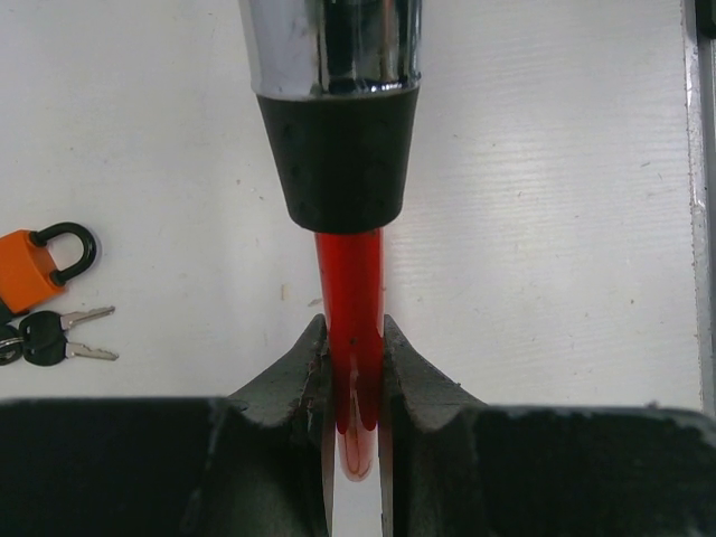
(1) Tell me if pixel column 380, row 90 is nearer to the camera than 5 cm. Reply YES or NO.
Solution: NO.
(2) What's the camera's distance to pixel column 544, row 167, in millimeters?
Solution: 262 mm.
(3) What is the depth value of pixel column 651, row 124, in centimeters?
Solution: 26.0 cm.
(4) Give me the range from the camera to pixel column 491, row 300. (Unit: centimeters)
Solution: 26.8 cm.
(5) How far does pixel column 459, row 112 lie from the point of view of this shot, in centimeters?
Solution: 25.9 cm.
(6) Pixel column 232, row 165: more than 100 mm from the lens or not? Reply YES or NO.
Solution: YES.
